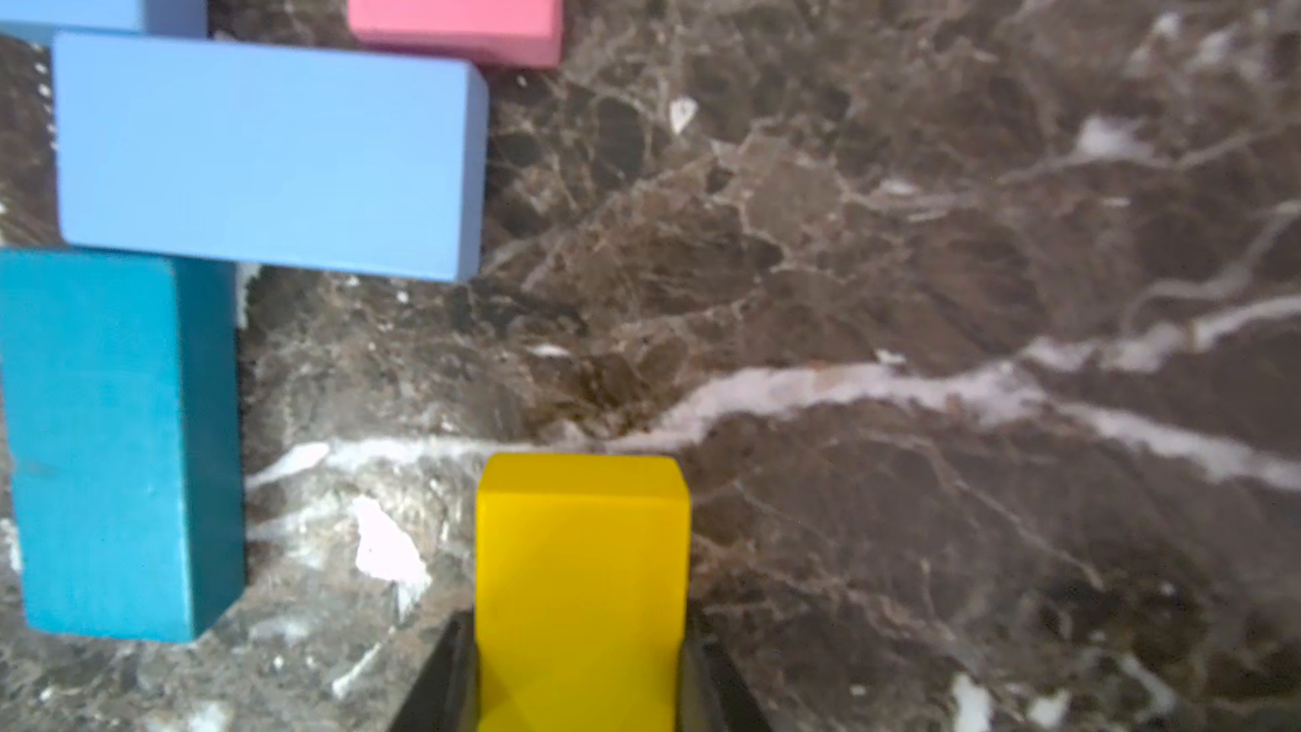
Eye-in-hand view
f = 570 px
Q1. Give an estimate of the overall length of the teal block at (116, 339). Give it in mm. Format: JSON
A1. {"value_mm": 60}

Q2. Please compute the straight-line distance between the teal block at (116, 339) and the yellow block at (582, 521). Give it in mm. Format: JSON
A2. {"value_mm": 76}

